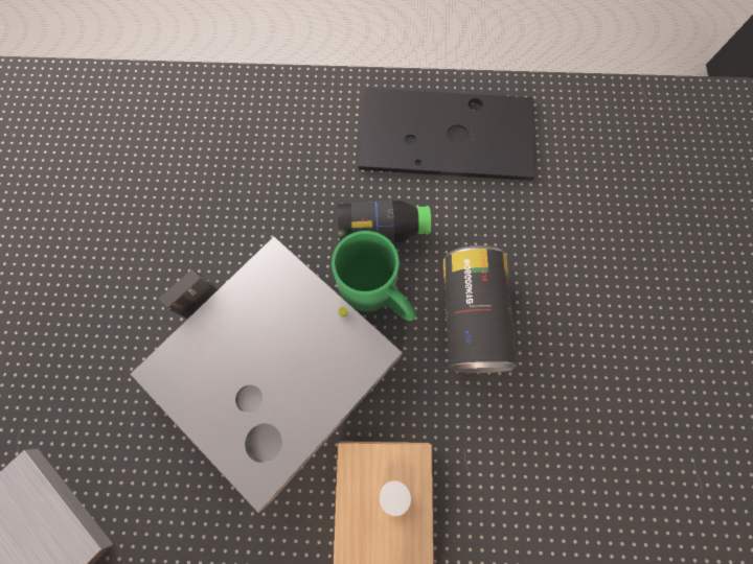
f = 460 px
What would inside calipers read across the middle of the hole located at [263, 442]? approximately 4 centimetres
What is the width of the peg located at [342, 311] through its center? approximately 1 centimetre
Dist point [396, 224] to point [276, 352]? approximately 18 centimetres
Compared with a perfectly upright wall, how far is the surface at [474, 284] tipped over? approximately 74 deg
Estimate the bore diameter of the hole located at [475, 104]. approximately 2 centimetres
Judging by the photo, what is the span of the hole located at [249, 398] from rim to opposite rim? approximately 3 centimetres
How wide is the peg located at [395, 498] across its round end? approximately 3 centimetres
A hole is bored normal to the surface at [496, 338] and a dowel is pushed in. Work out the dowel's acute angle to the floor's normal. approximately 15 deg
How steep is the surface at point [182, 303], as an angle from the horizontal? approximately 89 deg
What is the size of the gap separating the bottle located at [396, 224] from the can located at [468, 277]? approximately 3 centimetres
